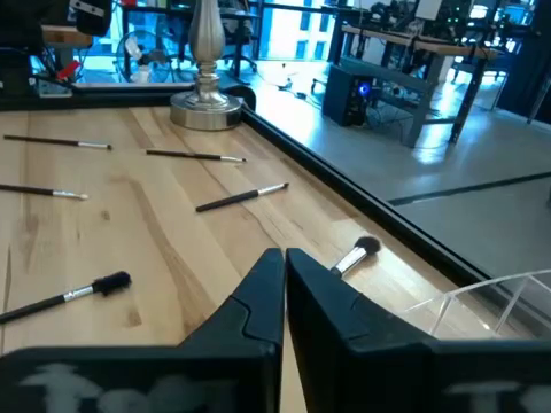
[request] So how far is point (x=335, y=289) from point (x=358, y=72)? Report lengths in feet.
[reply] 11.9 ft
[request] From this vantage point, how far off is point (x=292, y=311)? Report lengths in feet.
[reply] 0.3 ft
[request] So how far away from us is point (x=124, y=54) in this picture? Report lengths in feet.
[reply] 11.8 ft
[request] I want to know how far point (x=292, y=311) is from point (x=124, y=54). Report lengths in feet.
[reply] 13.5 ft
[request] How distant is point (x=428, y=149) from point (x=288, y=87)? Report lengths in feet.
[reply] 6.2 ft
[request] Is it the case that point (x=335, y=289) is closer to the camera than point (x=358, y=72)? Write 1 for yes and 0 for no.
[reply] 1
